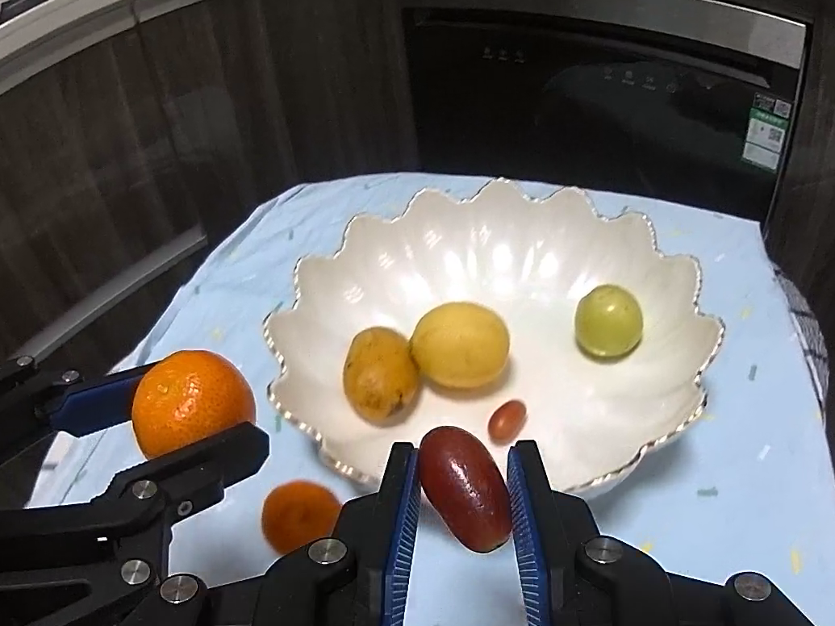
**Question:** In OpenGL-style texture coordinates with v = 0 at the bottom of the image, which has the greater v, the dark red oblong fruit at (465, 489) or the green fruit at (607, 319)? Answer in JSON.
**Answer:** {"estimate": "the green fruit"}

**Question:** Imagine walking toward the camera from a point far beyond both objects along its line of sight. Which would you reach first, the dark red oblong fruit at (465, 489) or the smaller orange at (298, 511)? Answer in JSON.
**Answer:** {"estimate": "the smaller orange"}

**Question:** Mirror the photo across its vertical centre line. From the smaller orange at (298, 511), which way is the green fruit at (607, 319) now, left or right? Answer in JSON.
**Answer:** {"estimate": "left"}

**Question:** If I'm facing the camera, should I look to my left or right of the green fruit at (607, 319) to find the yellow lemon? Answer in JSON.
**Answer:** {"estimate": "right"}

